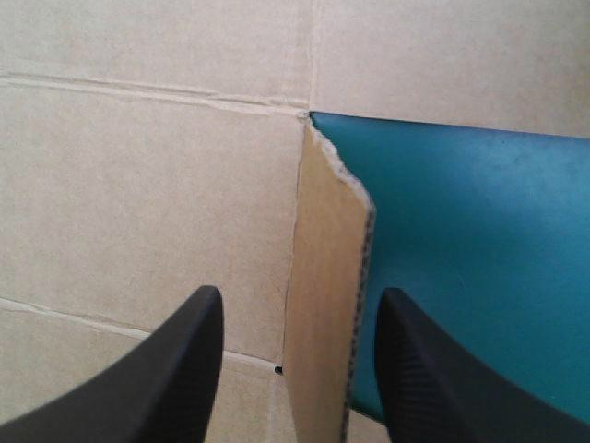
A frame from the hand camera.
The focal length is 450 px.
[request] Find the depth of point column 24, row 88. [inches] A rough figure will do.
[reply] 7 inches
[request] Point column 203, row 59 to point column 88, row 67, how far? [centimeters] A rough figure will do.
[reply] 5 centimeters
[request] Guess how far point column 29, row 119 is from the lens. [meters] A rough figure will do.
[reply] 0.19 meters
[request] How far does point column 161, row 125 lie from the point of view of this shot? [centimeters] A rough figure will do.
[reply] 18 centimeters
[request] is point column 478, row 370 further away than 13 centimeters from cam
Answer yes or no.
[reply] no
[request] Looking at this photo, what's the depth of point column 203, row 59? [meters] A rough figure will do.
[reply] 0.17 meters
